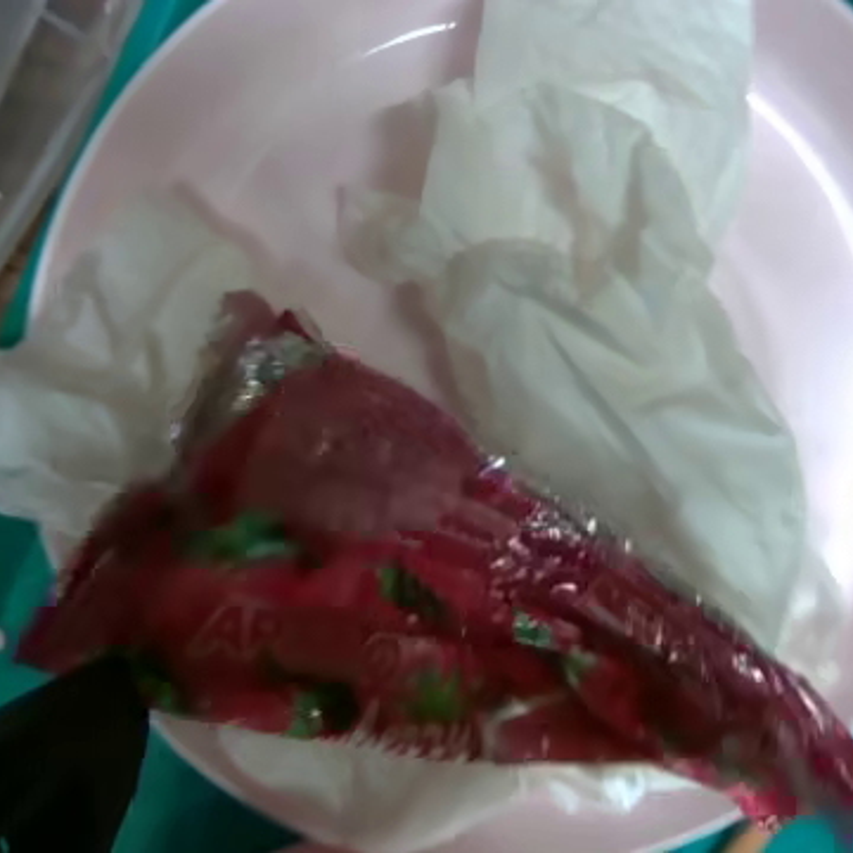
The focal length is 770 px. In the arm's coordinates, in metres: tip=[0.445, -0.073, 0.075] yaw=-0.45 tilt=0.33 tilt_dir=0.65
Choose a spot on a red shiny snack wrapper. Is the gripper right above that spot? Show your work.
Red shiny snack wrapper: at (347, 588)
Spot straight below the gripper: (489, 641)
Error right in the image ≈ -0.020 m
Error up in the image ≈ 0.011 m
Image right, in the arm's axes = (cos(yaw), sin(yaw)) = (cos(-0.45), sin(-0.45)) = (0.900, -0.435)
Image up, in the arm's axes = (-sin(yaw), cos(yaw)) = (0.435, 0.900)
Move = error right * image right + error up * image up = -0.020 * (0.900, -0.435) + 0.011 * (0.435, 0.900) = (-0.013, 0.019) m
Goal = tip + move = (0.445, -0.073) + (-0.013, 0.019) = (0.432, -0.054) m
Length of the move = sqrt((-0.013)^2 + 0.019^2) = 0.023 m
Lined up (within 0.02 m)? 0.023 >= 0.02, so no
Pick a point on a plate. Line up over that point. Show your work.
Plate: at (261, 119)
Spot straight below the gripper: (489, 641)
Error right in the image ≈ -0.036 m
Error up in the image ≈ 0.081 m
Image right, in the arm's axes = (cos(yaw), sin(yaw)) = (cos(-0.45), sin(-0.45)) = (0.900, -0.435)
Image up, in the arm's axes = (-sin(yaw), cos(yaw)) = (0.435, 0.900)
Move = error right * image right + error up * image up = -0.036 * (0.900, -0.435) + 0.081 * (0.435, 0.900) = (0.003, 0.089) m
Goal = tip + move = (0.445, -0.073) + (0.003, 0.089) = (0.448, 0.016) m
Length of the move = sqrt(0.003^2 + 0.089^2) = 0.089 m
Lined up to begin with (within 0.02 m)? 0.089 >= 0.02, so no
